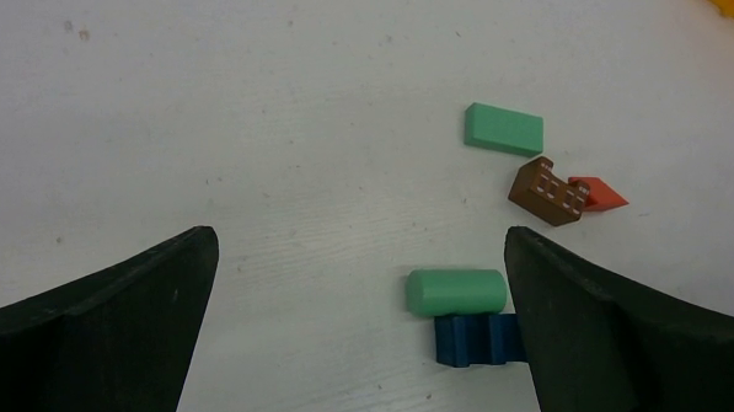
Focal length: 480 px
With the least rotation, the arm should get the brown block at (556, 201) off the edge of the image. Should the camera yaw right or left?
left
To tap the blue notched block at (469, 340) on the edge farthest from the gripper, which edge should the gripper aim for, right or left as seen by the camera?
right
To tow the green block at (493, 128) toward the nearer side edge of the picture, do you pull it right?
yes
